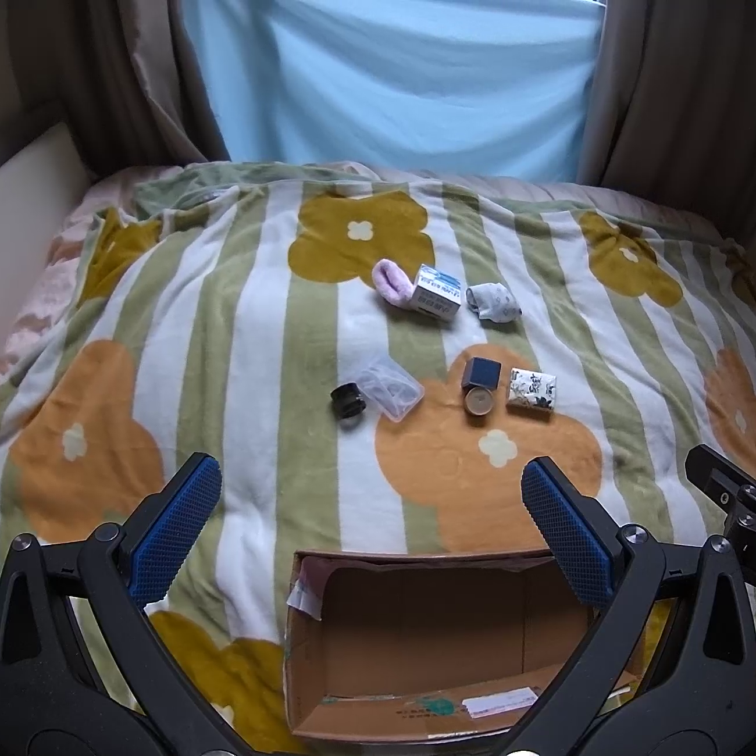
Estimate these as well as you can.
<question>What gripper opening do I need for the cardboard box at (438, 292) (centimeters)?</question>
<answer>6.8 centimeters</answer>
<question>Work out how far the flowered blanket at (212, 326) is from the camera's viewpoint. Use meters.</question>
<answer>0.445 meters</answer>
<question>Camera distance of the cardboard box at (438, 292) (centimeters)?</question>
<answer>46.9 centimeters</answer>
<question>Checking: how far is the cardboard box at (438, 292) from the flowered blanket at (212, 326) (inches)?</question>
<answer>12.0 inches</answer>
